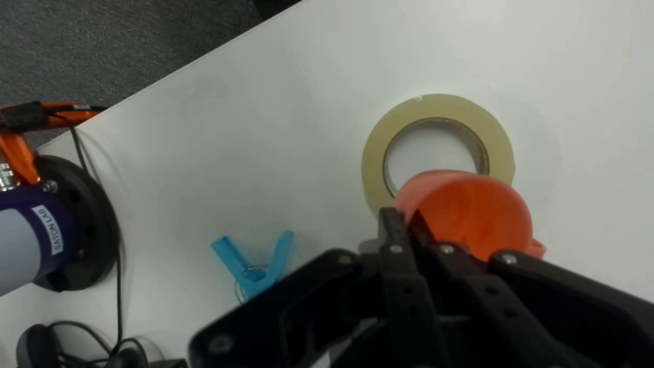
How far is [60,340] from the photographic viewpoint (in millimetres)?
483

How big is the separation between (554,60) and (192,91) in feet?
1.010

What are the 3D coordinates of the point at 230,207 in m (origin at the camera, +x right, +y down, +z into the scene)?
(-0.098, 0.023, 0.378)

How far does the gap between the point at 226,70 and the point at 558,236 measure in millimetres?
325

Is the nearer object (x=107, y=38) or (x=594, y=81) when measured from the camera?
(x=594, y=81)

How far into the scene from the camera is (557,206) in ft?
1.022

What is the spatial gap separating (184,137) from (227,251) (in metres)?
0.120

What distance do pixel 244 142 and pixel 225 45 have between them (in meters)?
0.088

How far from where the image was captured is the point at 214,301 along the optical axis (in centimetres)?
41.0

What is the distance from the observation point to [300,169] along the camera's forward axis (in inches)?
13.84

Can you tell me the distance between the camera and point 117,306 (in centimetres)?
44.5

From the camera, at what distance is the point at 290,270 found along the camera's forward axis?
15.05 inches

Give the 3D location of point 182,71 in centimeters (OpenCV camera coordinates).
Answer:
(-13.7, -10.7, 35.2)

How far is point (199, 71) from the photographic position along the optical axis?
1.142ft

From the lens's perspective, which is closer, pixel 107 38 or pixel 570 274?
pixel 570 274

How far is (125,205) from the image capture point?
0.405m

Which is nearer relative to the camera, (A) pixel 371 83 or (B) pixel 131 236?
(A) pixel 371 83

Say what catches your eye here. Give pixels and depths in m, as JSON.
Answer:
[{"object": "label", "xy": [49, 229], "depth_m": 0.378}]
